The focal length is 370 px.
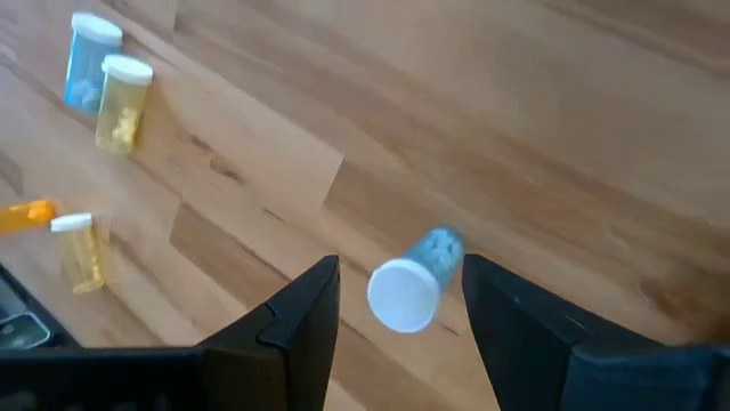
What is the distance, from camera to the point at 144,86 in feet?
0.800

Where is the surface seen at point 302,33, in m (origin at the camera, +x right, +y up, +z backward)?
(-0.037, 0.092, -0.198)

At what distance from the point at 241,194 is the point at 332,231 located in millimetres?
69

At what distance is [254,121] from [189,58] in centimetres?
6.3

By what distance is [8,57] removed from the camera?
315 millimetres

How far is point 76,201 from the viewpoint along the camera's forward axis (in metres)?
0.315

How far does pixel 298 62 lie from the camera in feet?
0.663

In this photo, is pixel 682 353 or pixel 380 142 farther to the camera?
pixel 380 142

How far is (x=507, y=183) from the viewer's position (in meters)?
0.171

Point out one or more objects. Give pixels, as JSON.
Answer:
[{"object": "blue bottle", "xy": [413, 280]}]

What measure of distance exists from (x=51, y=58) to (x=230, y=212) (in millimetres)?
207

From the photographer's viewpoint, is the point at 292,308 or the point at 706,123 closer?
the point at 292,308

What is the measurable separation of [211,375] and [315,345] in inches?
1.60

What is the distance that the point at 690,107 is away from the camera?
0.138 metres

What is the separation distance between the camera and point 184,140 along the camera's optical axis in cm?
24.9

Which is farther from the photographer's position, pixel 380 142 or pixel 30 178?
pixel 30 178

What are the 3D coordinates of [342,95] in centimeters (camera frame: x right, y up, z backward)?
(-1.6, 5.8, -19.5)

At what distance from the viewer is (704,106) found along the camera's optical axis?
0.449ft
